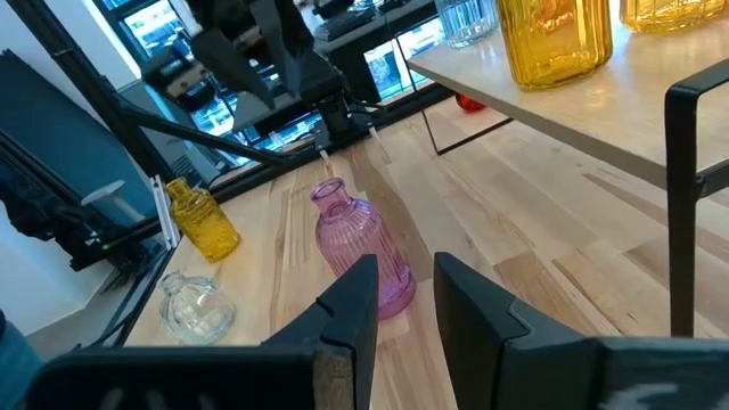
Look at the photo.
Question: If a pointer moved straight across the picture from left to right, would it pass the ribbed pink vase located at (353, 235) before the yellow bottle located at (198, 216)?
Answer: no

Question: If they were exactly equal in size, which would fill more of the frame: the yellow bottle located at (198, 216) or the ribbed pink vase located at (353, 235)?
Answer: the ribbed pink vase

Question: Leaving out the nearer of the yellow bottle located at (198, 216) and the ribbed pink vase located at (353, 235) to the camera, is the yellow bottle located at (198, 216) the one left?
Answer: yes

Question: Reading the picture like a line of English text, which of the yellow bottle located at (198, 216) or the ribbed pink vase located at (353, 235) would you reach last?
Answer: the ribbed pink vase

